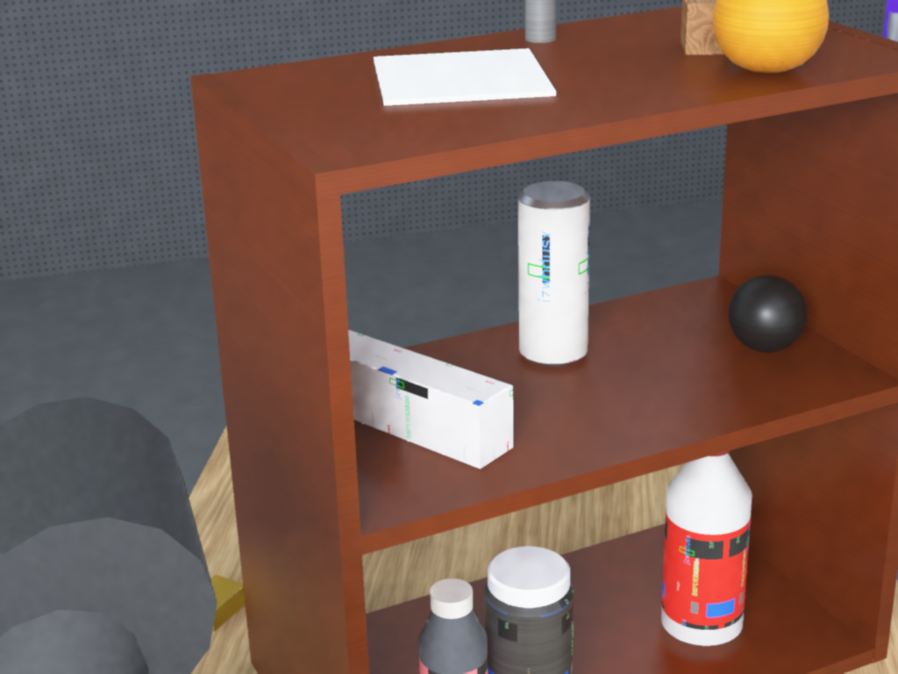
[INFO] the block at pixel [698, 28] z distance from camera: 1.014 m
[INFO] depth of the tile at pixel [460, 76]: 0.977 m
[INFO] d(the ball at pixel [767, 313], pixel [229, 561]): 0.552 m
